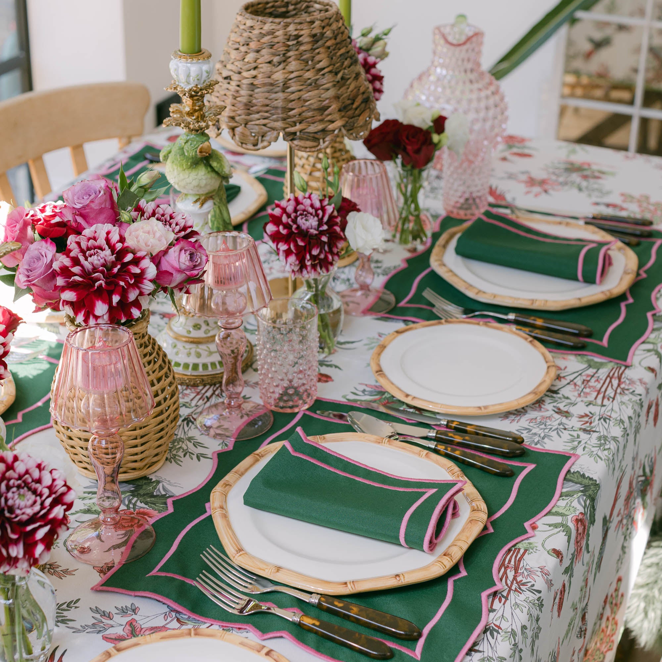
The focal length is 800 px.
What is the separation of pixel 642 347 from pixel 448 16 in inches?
94.2

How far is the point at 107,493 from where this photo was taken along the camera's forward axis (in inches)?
33.0

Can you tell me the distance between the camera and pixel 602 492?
0.97 meters

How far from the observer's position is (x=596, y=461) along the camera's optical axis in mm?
976

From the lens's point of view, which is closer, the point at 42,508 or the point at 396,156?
the point at 42,508

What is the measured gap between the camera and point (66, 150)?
316cm

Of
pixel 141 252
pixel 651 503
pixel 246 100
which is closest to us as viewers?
pixel 141 252

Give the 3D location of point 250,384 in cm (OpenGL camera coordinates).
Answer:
(-12, -8, -114)

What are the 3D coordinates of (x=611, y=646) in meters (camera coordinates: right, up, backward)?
(0.46, -0.52, -1.31)

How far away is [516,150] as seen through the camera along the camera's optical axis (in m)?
1.95

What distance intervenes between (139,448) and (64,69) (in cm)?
251

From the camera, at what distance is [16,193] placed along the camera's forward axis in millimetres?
3201

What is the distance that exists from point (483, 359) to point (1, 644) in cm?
74

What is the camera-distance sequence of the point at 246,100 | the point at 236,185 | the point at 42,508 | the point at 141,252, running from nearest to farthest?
the point at 42,508, the point at 141,252, the point at 246,100, the point at 236,185

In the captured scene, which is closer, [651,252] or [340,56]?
[340,56]

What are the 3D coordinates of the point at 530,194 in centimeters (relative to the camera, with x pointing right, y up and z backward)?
(43, 30, -173)

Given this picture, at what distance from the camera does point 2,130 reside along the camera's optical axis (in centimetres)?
171

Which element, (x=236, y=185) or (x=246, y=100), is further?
(x=236, y=185)

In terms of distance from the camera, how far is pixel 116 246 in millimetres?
801

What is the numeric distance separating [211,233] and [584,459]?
55 cm

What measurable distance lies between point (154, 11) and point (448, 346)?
2.44 meters

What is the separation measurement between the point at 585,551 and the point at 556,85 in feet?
8.56

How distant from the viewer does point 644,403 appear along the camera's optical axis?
112cm
